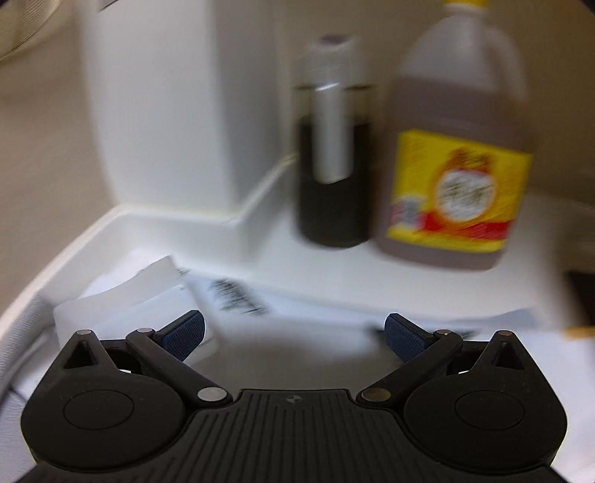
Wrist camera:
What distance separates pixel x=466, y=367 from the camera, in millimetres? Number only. 76
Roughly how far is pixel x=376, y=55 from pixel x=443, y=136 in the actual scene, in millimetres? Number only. 119
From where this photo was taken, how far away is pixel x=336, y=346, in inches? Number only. 5.8
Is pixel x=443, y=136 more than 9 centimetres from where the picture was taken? yes
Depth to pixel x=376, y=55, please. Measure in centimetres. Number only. 21.3
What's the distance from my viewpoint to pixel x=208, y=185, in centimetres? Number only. 21.0
